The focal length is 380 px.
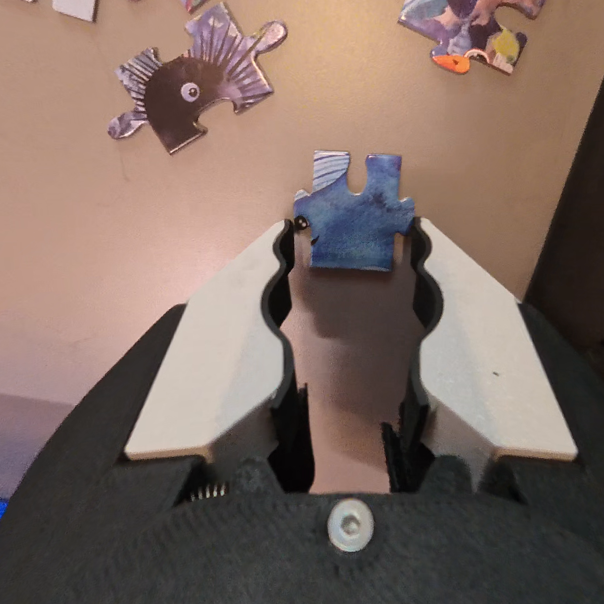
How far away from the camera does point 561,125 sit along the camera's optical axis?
0.418 feet

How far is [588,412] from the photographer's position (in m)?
0.063

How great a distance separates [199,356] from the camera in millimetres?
84

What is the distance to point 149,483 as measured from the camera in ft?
0.212

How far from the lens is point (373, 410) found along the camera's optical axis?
0.581 ft

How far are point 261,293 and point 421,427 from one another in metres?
0.049

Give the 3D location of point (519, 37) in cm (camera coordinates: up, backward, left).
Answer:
(9.7, -11.9, -8.0)

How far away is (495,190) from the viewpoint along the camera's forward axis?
0.455 feet

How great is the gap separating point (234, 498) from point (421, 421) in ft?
0.117

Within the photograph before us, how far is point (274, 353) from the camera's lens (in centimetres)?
8.2

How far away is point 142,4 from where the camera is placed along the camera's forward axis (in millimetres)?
133

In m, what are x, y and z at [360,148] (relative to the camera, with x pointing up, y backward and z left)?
(0.060, -0.140, -0.024)

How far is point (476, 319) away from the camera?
83mm

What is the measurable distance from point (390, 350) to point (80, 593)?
133 mm

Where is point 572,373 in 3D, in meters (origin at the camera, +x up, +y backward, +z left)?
(-0.014, -0.069, -0.054)
